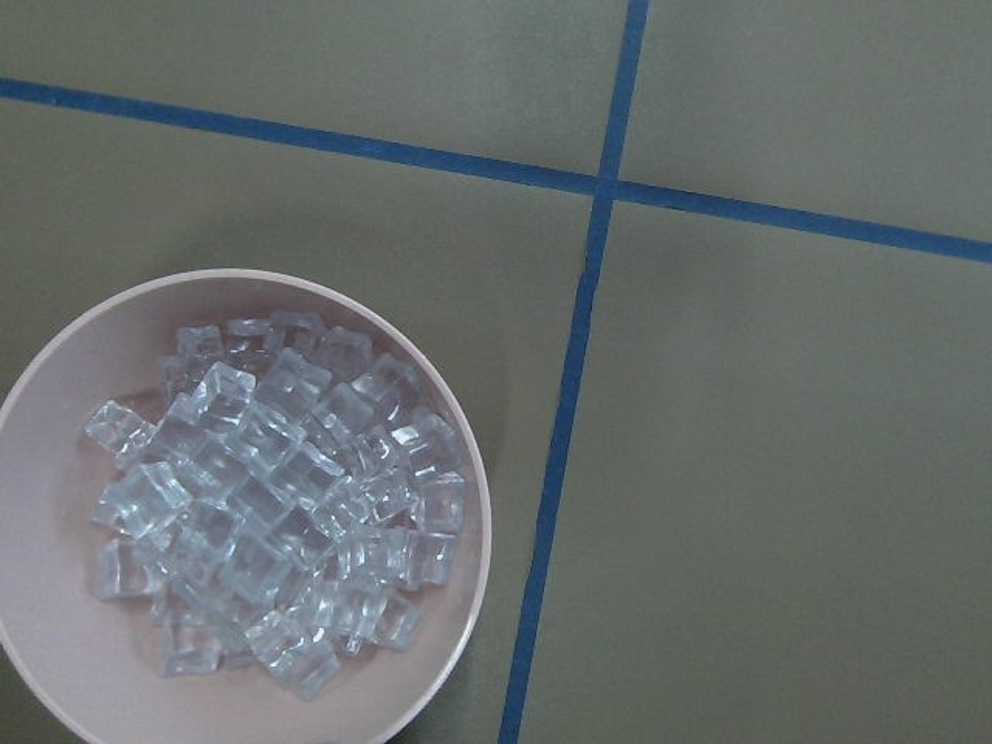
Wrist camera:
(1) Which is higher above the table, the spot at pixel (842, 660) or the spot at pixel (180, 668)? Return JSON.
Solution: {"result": "spot at pixel (180, 668)"}
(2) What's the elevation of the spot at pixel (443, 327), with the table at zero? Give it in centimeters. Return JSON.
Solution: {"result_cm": 0.0}
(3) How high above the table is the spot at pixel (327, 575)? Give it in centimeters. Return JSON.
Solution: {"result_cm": 5.3}
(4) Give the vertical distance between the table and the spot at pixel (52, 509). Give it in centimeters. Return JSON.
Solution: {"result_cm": 6.0}
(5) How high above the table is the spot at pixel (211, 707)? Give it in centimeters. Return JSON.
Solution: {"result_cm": 5.6}
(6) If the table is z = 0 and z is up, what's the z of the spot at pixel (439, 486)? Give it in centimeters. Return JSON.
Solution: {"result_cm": 5.3}
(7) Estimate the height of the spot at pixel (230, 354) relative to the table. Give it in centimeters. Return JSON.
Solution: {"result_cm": 4.8}
